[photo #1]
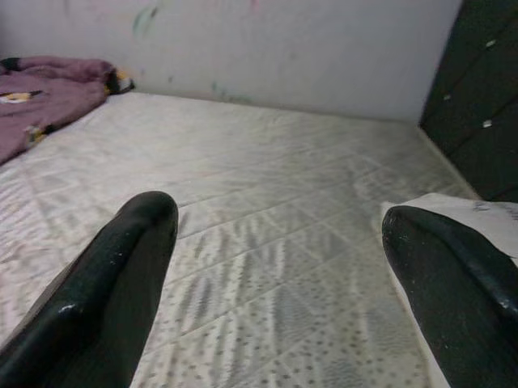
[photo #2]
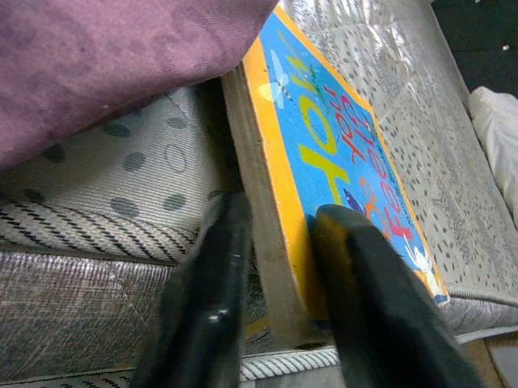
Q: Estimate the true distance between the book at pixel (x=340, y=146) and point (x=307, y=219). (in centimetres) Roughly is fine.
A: 8 centimetres
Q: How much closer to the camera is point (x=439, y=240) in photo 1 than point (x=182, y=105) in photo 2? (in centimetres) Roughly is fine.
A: 4 centimetres
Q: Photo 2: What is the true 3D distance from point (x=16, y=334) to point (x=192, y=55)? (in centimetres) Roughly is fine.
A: 8 centimetres
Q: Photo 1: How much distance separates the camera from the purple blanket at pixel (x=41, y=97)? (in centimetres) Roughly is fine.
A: 112 centimetres
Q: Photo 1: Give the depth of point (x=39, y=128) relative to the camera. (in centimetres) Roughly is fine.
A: 94 centimetres
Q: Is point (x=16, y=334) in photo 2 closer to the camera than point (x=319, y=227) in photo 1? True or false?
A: true
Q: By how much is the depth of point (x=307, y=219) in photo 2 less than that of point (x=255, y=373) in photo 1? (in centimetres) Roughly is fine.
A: 32 centimetres
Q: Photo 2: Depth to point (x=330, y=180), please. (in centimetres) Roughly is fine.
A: 14 centimetres
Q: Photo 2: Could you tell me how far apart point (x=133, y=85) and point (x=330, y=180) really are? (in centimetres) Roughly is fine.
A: 9 centimetres
